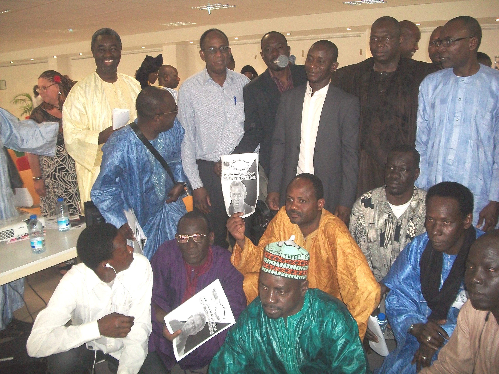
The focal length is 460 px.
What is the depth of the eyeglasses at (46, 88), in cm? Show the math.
Endpoints: (36, 86), (56, 83)
Real span ≈ 14.5 cm
Apparent span = √((56 - 36)² + (86 - 83)²) = 20 px
Depth = focal length · real span / apparent span = 460 · 14.5 / 20 = 333.5 cm
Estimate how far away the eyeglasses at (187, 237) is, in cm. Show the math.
Endpoints: (176, 237), (206, 236)
Real span ≈ 15.2 cm
Apparent span = √((206 - 176)² + (237 - 236)²) = 30 px
Depth = focal length · real span / apparent span = 460 · 15.2 / 30 = 233.1 cm
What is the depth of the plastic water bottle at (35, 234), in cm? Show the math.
Endpoints: (32, 214), (40, 253)
Real span ≈ 18.7 cm
Apparent span = √((40 - 32)² + (253 - 214)²) = 40 px
Depth = focal length · real span / apparent span = 460 · 18.7 / 40 = 215.1 cm
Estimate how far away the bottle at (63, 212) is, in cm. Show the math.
Endpoints: (59, 197), (65, 231)
Real span ≈ 18.4 cm
Apparent span = √((65 - 59)² + (231 - 197)²) = 35 px
Depth = focal length · real span / apparent span = 460 · 18.4 / 35 = 241.8 cm
